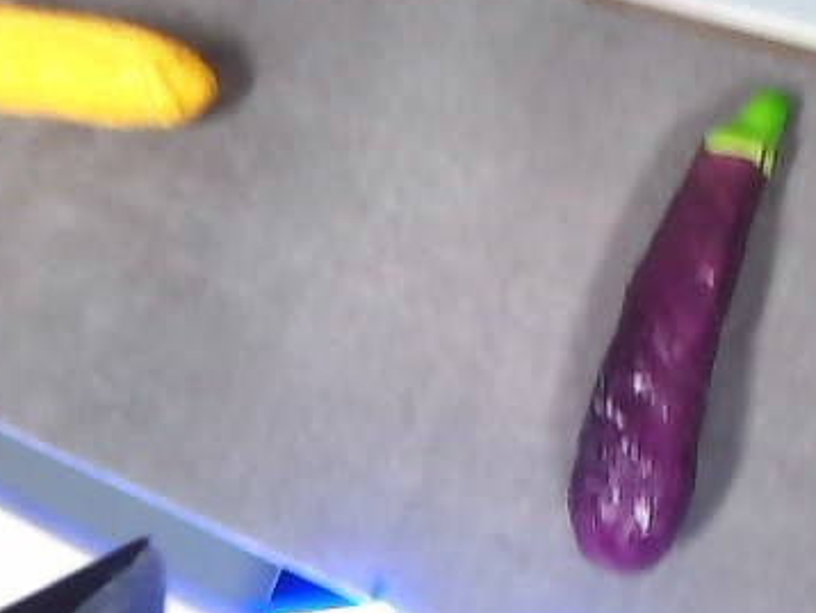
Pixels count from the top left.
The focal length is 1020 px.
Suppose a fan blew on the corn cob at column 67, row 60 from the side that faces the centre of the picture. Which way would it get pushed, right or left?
left
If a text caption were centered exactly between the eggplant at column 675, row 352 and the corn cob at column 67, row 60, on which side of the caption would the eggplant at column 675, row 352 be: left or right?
right
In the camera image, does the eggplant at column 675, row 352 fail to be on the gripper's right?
no
